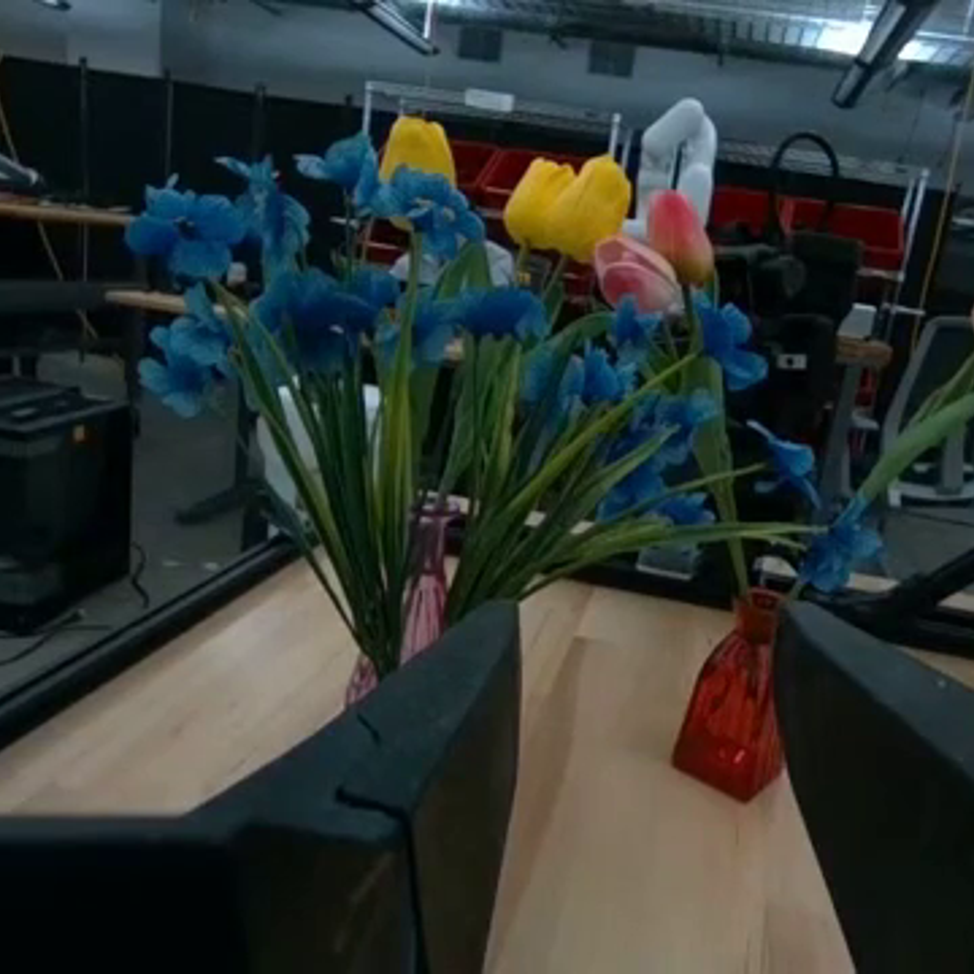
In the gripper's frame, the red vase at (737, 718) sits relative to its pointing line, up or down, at 24.0 cm down.
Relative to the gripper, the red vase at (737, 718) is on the right.
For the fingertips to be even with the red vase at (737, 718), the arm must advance 33.8 cm.
